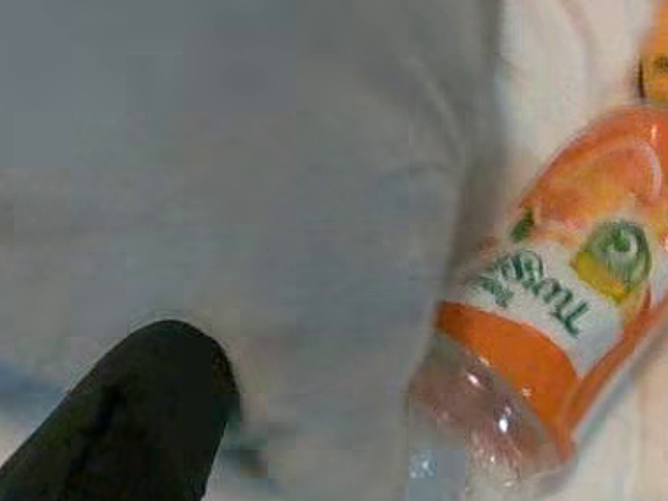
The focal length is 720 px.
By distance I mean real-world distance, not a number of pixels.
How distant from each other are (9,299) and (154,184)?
0.046 meters

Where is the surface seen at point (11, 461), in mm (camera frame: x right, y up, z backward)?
(-31, -20, -71)

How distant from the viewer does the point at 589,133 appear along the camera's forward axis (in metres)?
0.216

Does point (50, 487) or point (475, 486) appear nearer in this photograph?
point (50, 487)

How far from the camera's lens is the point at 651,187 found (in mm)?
197

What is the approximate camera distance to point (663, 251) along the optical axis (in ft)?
0.628

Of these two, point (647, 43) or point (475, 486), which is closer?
point (475, 486)

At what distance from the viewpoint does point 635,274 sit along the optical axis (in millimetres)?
188

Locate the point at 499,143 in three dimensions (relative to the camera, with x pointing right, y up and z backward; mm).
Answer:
(54, 34, -231)

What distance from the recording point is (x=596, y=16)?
26.6cm

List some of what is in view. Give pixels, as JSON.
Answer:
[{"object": "clear plastic bottle", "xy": [549, 362]}]

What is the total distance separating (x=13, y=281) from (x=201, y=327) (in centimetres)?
4.6

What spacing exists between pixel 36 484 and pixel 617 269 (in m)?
0.160

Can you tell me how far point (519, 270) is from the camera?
18.7cm

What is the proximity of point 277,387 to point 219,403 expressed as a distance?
0.012m

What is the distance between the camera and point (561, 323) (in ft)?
0.593

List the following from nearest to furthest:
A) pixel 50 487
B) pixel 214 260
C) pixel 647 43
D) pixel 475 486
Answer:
pixel 50 487 < pixel 214 260 < pixel 475 486 < pixel 647 43

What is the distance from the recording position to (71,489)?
6.6 centimetres
